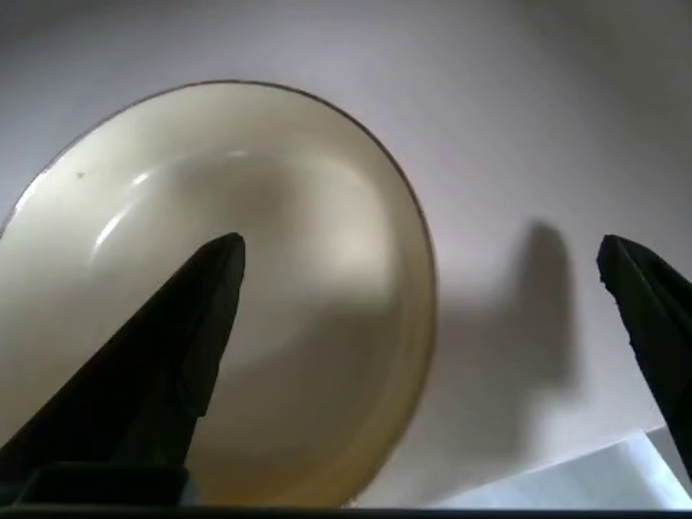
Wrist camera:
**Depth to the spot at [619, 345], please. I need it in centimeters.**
13.4

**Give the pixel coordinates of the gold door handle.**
No gold door handle in view.

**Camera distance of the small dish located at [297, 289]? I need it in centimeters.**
16.4

